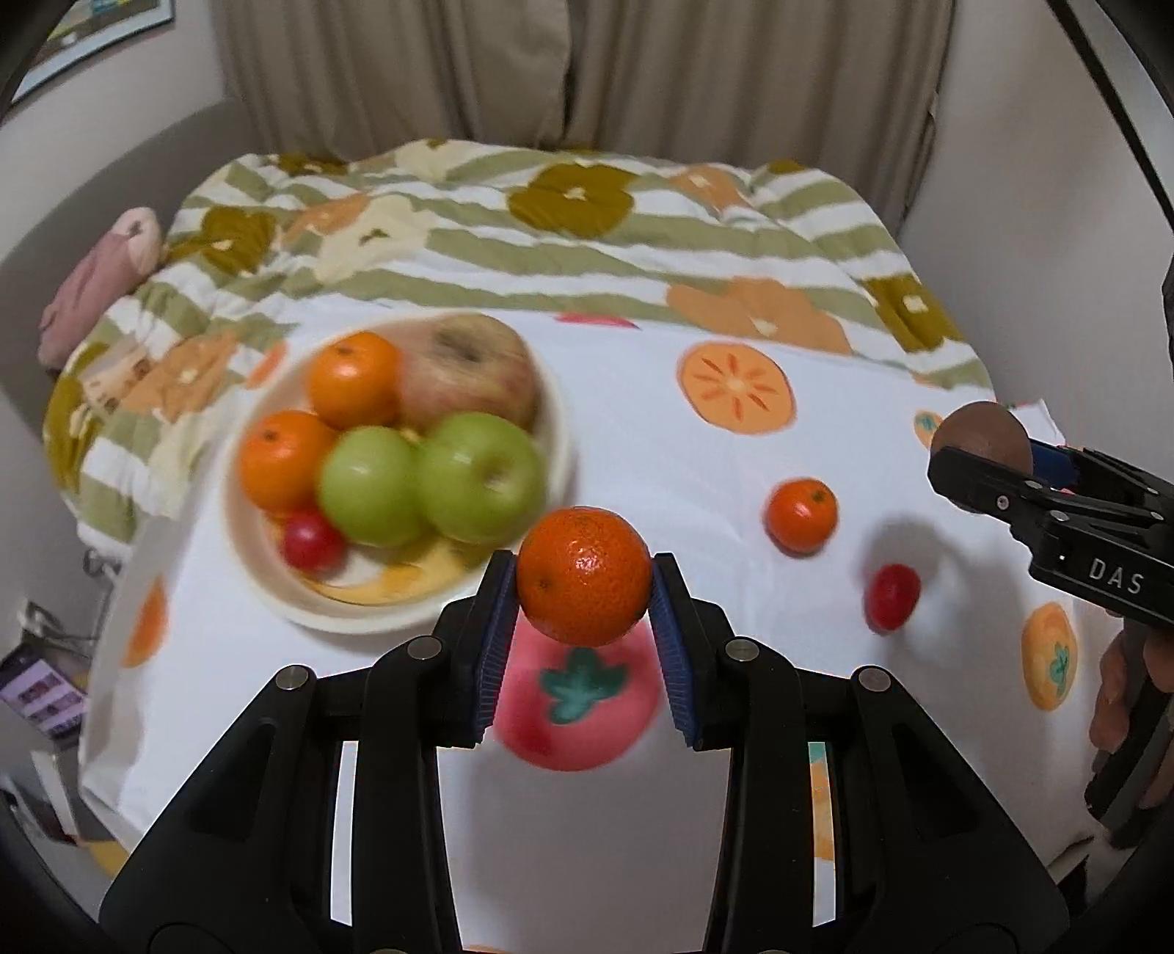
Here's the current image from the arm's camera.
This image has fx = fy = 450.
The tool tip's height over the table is 7.8 centimetres.
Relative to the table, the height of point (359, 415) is 3.2 centimetres.
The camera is 20.4 centimetres above the table.
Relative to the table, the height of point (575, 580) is 10.3 centimetres.
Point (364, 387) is 4.4 centimetres above the table.
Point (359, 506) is 4.6 centimetres above the table.
